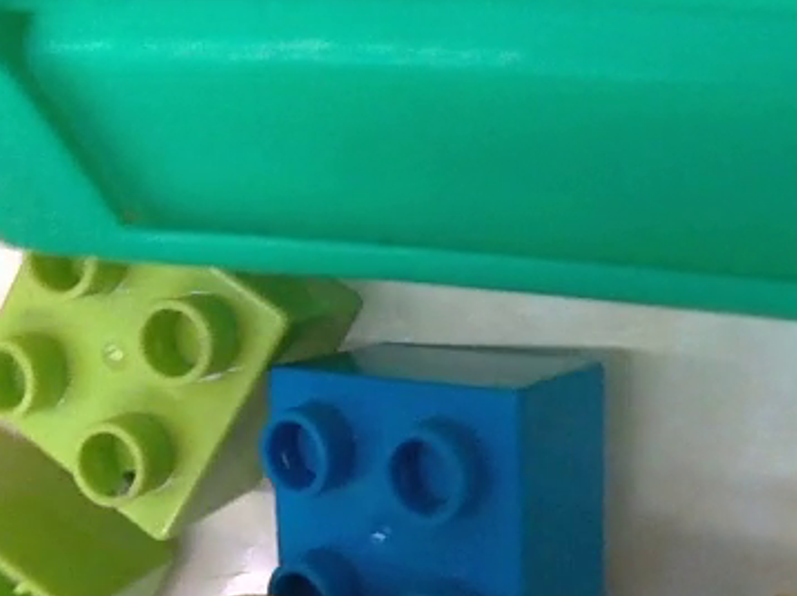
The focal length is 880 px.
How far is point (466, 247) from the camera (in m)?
0.071
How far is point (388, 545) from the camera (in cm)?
9.1
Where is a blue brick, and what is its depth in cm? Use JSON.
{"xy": [435, 472], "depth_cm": 8.9}
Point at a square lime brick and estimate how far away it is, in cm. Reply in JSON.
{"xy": [128, 368], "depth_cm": 9.7}
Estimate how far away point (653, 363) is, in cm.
10.3
